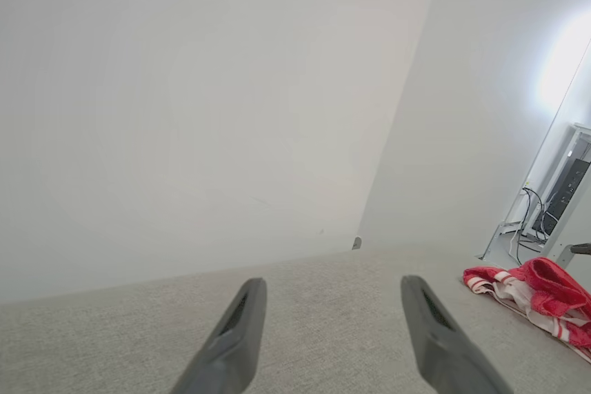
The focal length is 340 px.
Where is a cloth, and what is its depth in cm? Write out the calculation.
Pixel: (534, 289)
Edges: (535, 324), (567, 273)
Apparent size = √((567 - 535)² + (324 - 273)²) = 60 px
Physical size ≈ 6.9 cm
Depth = focal length · physical size / apparent size = 340 · 6.9 / 60 = 39.1 cm
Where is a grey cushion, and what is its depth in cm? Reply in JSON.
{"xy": [35, 379], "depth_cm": 18.5}
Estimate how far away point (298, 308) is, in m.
0.30
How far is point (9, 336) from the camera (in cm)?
21.0
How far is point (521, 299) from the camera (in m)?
0.40
